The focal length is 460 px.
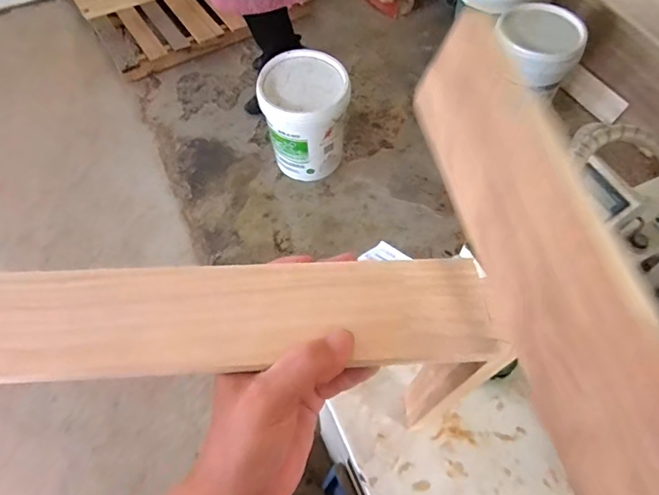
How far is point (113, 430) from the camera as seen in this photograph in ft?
3.962

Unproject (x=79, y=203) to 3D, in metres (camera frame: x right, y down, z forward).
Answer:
(-0.871, -0.152, 1.589)

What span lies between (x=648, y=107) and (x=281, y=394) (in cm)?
187.5

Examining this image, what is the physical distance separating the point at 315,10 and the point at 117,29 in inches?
34.42

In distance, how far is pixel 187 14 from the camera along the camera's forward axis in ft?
6.424

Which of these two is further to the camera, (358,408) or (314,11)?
(314,11)

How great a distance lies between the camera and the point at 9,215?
4.895 ft

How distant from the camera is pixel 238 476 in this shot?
229mm

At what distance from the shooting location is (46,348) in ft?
0.796

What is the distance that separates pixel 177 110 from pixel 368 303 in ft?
5.705

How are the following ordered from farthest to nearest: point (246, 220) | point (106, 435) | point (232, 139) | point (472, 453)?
point (232, 139) > point (246, 220) > point (106, 435) > point (472, 453)

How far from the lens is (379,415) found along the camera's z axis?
1.676 feet

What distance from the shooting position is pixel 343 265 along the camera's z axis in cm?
27.9

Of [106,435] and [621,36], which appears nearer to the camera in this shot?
[106,435]

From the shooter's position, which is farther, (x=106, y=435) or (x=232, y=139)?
(x=232, y=139)

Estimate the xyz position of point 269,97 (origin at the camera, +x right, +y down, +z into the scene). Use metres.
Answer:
(-0.188, -0.472, 1.439)

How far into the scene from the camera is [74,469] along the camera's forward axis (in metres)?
1.180

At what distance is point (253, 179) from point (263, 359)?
4.707 feet

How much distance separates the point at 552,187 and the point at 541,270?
0.037 metres

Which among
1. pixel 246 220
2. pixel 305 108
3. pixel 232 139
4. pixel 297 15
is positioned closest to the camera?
pixel 305 108

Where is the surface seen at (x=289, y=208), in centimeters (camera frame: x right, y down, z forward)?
(-13.9, -13.5, 157.7)

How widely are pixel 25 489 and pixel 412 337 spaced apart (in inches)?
53.79

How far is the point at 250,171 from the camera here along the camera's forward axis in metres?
1.660
